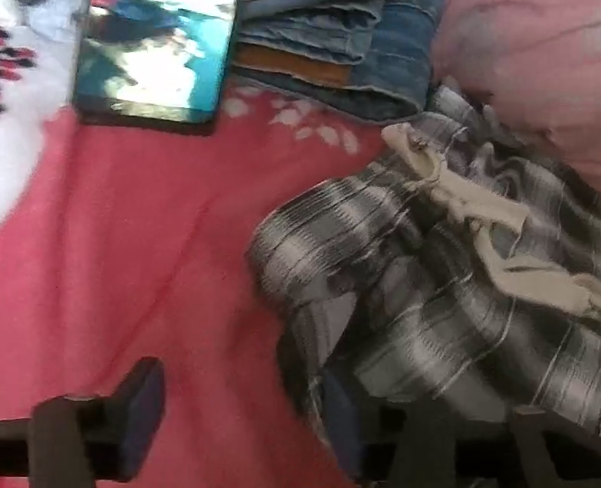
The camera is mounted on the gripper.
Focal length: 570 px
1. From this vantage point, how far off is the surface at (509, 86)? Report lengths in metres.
It's 0.379 m away.
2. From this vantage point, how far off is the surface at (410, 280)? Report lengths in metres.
It's 0.208 m away.
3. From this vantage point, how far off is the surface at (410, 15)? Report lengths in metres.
It's 0.338 m away.
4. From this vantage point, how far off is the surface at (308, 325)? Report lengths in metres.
It's 0.174 m away.
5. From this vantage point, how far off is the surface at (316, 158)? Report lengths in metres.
It's 0.284 m away.
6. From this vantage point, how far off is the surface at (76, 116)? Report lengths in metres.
It's 0.235 m away.
